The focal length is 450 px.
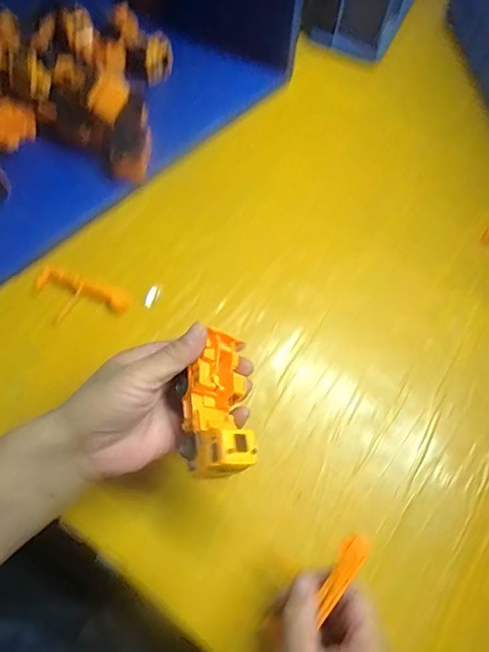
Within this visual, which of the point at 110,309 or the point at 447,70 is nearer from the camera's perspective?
the point at 110,309

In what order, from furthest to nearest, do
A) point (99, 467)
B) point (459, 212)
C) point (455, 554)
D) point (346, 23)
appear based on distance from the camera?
point (346, 23), point (459, 212), point (455, 554), point (99, 467)

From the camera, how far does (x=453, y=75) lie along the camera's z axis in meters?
0.625

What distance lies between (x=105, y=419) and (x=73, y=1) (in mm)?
594

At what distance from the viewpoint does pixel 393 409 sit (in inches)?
16.66

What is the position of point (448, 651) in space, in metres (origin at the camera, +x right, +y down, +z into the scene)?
(0.161, 0.257, 0.352)

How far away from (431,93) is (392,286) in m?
0.319

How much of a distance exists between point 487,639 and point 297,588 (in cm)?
17.7

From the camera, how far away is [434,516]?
0.389 metres

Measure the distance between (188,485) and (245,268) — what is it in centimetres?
23.2

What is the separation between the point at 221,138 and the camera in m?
0.553

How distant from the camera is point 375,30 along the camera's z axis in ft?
1.935

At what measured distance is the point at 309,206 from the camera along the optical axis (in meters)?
0.520

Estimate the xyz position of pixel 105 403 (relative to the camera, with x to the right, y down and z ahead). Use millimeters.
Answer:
(-95, 53, 305)

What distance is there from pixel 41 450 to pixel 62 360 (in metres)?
0.147

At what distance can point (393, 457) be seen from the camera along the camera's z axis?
1.335 feet

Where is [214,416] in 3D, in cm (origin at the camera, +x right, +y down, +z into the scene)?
(-2.2, 6.7, 32.9)

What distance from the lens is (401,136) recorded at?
570 millimetres

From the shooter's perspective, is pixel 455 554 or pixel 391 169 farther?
pixel 391 169

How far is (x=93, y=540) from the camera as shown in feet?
1.227

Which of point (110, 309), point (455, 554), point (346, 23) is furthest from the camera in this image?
point (346, 23)

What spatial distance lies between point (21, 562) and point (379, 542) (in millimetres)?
380

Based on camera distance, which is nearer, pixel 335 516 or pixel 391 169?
pixel 335 516
